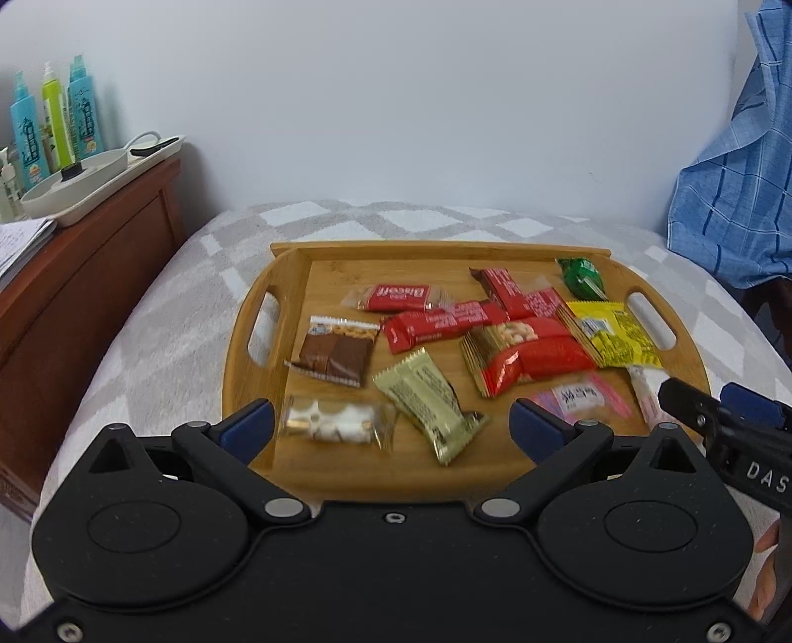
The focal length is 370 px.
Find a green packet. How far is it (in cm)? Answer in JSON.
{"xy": [416, 385], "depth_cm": 23.0}
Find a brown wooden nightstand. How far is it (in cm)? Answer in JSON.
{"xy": [111, 264], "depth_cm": 33.0}
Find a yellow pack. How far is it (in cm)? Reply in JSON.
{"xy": [609, 333], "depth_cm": 26.3}
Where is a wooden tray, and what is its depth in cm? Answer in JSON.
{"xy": [309, 277], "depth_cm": 34.0}
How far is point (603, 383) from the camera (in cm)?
22.1
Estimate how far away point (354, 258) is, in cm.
36.4
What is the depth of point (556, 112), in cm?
49.5
